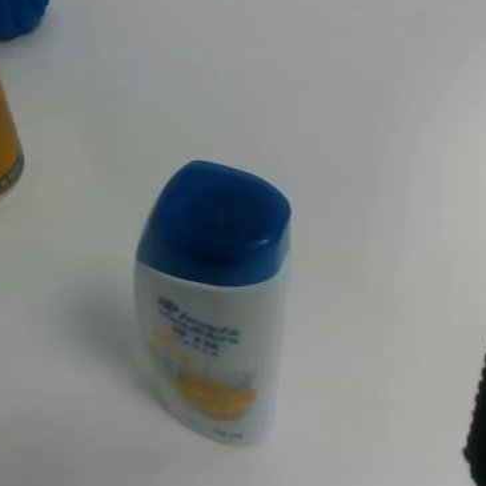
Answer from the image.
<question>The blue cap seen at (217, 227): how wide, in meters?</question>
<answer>approximately 0.046 meters</answer>
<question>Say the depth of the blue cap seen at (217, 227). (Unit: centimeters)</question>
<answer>approximately 25.9 centimeters</answer>
